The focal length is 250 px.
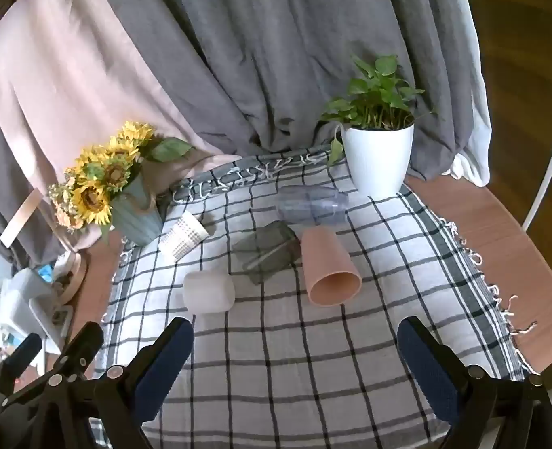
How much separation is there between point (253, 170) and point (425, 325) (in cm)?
50.1

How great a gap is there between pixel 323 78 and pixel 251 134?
214mm

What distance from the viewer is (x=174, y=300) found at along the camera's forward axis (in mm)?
413

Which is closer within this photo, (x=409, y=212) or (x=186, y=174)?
(x=409, y=212)

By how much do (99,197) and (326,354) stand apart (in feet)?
1.471

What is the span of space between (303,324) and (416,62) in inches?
19.91

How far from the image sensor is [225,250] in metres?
0.472

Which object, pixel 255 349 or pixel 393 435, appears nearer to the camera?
pixel 393 435

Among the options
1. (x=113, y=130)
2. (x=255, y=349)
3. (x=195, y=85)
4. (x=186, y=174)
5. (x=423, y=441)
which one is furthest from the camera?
(x=186, y=174)

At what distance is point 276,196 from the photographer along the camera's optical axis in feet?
1.787

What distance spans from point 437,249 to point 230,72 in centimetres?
51.5

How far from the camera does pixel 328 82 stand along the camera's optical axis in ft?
1.656

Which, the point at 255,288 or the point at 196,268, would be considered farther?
the point at 196,268

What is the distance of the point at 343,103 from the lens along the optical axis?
14.37 inches

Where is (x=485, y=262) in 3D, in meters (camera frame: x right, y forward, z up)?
(0.349, 0.303, -0.055)

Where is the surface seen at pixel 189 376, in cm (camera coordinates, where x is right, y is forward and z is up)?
(-13.3, 30.3, -21.9)

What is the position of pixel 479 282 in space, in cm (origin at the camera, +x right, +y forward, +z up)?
(31.0, 27.9, -8.2)

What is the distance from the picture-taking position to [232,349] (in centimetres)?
32.3

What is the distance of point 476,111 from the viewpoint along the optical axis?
356mm

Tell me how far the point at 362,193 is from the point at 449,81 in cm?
30.7

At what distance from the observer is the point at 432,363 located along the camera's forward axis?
0.210ft

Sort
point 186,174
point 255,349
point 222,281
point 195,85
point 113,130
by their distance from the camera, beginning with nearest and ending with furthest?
point 255,349, point 222,281, point 195,85, point 113,130, point 186,174

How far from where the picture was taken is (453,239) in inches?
13.52
